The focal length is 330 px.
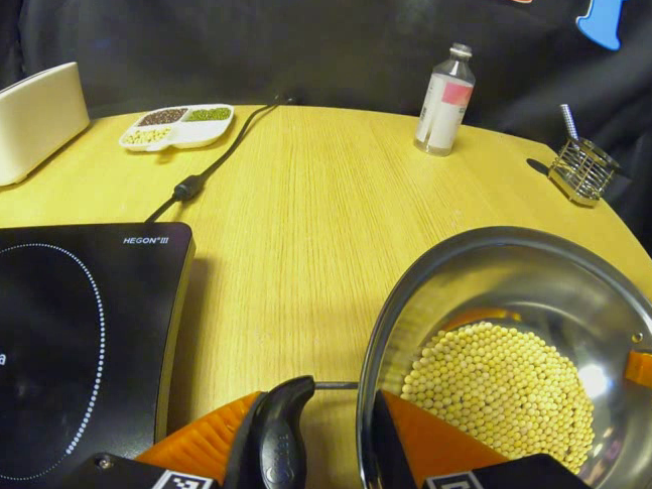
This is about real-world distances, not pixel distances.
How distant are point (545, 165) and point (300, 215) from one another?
18.41 inches

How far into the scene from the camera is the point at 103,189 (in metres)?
0.31

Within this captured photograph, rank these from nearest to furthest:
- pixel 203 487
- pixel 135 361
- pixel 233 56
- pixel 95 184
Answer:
pixel 203 487 < pixel 135 361 < pixel 95 184 < pixel 233 56

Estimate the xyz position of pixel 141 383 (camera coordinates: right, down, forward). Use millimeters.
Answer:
(-91, 76, 126)

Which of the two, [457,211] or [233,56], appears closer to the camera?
[457,211]

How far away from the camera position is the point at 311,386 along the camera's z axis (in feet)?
0.43

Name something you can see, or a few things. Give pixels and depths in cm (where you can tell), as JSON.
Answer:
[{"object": "steel pot", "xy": [532, 276], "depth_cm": 19.4}, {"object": "black induction cooktop", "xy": [28, 348]}, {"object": "cream toaster", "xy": [23, 121]}, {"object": "wooden table", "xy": [300, 228], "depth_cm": 28.9}, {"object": "wire holder", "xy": [582, 168]}, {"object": "small bottle", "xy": [444, 101], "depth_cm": 35.8}]

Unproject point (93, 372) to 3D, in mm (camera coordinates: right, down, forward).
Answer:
(-122, 73, 123)

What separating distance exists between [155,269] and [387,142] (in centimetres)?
37.1

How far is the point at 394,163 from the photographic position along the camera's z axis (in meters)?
0.39

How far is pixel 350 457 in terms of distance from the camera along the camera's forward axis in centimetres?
14.9

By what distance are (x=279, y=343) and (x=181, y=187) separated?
19.7 cm

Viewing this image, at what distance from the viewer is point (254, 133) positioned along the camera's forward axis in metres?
0.42

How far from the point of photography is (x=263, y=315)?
0.724 ft

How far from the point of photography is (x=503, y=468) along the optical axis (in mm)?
59

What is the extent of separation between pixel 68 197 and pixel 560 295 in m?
0.51

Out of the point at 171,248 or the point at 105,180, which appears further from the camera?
the point at 105,180

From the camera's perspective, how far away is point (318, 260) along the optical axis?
0.862 ft
